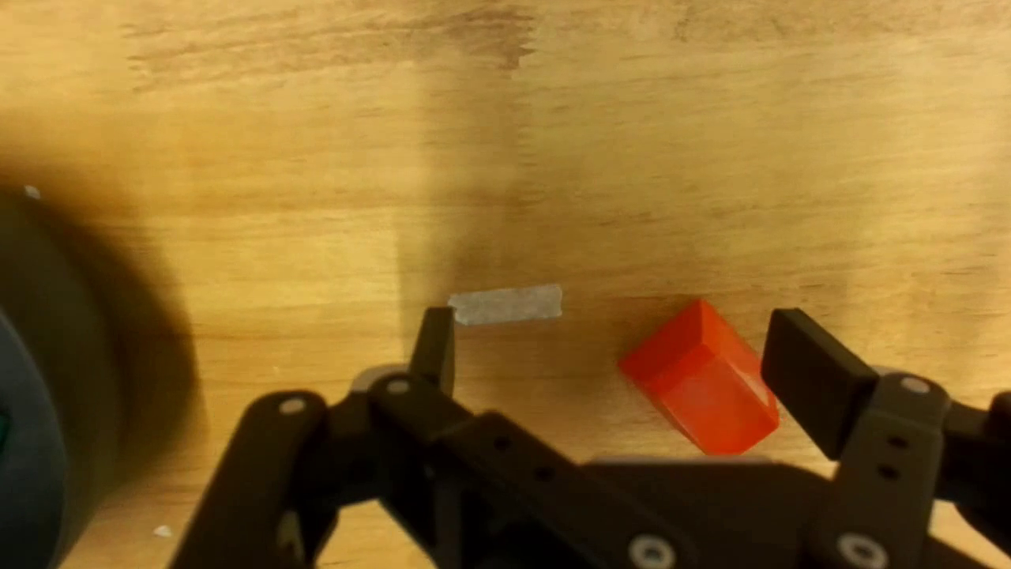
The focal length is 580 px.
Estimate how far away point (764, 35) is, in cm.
18.0
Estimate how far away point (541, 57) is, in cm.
18.6
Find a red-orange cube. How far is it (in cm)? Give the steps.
Position in the image: (693, 366)
Endpoints: (659, 330), (762, 438)
Apparent size = √((762 - 659)² + (438 - 330)²) = 149 px
Actual size ≈ 4.7 cm
Depth = focal length × actual size / apparent size = 580 × 4.7 / 149 = 18.3 cm
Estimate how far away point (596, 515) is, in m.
0.073
